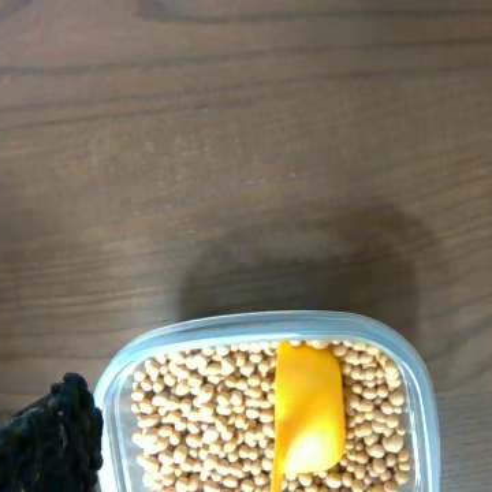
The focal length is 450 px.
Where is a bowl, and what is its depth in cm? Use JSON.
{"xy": [289, 325], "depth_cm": 20.7}
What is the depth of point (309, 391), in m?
0.209
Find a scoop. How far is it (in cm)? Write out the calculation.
Position in the image: (310, 412)
Edge pixels: (275, 416), (343, 419)
Apparent span = sqrt((343 - 275)^2 + (419 - 416)^2) = 68 px
True span ≈ 3.2 cm
Depth = focal length * true span / apparent span = 450 * 3.2 / 68 = 21.2 cm
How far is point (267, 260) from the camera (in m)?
0.275
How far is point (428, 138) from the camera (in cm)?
26.4
